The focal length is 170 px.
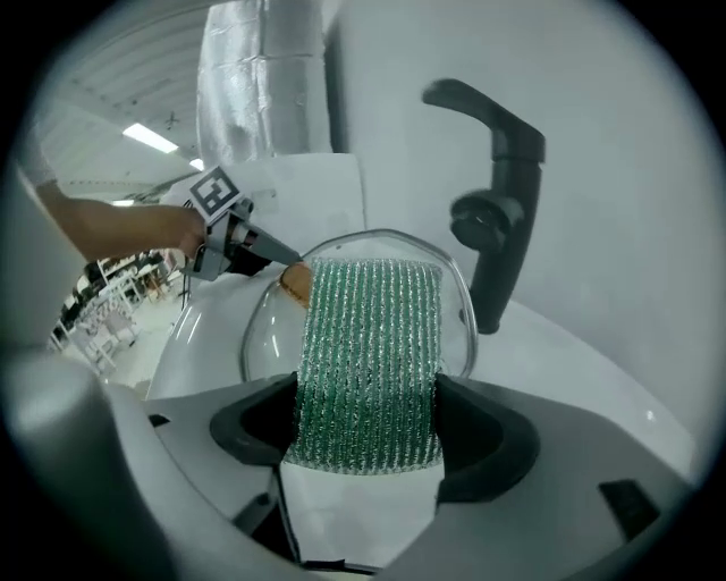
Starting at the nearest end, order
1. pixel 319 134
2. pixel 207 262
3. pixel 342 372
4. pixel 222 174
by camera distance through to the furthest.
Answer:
pixel 342 372 < pixel 222 174 < pixel 207 262 < pixel 319 134

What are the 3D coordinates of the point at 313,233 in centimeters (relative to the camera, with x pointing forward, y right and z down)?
(42.3, -13.5, -14.9)

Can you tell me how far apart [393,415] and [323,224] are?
444 mm

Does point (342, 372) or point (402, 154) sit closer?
point (342, 372)

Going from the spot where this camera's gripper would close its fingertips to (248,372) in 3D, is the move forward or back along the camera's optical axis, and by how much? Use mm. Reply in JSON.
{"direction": "forward", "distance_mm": 85}

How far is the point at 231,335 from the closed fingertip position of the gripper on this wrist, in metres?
0.231

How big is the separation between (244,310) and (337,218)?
1.050 feet

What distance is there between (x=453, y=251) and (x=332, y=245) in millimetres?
218

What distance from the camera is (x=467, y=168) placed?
200 millimetres

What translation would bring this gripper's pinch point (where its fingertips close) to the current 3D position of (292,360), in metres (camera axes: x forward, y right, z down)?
(0.112, -0.095, 0.045)

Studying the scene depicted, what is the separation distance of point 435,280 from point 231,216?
252 mm

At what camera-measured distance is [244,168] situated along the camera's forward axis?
28.4 cm

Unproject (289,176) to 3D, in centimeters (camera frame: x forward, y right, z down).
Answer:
(34.0, -17.8, -26.8)

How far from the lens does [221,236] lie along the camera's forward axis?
0.583 feet

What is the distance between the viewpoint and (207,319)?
0.230m

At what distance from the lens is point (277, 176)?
0.327 metres

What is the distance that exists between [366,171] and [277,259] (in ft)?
1.095

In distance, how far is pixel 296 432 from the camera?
0.064m

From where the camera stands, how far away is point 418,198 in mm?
300

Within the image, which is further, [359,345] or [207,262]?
[207,262]

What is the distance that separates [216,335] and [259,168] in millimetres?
357

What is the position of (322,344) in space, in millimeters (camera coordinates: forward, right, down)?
(80, -21, 27)

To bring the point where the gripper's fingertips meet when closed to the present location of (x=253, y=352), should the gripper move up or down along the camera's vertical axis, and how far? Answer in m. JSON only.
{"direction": "down", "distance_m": 0.037}

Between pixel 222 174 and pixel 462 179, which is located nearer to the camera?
pixel 222 174

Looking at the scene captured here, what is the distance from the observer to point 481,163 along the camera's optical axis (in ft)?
0.595

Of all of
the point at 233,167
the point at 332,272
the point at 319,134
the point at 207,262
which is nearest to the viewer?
the point at 332,272

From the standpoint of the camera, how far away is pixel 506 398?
0.139 ft
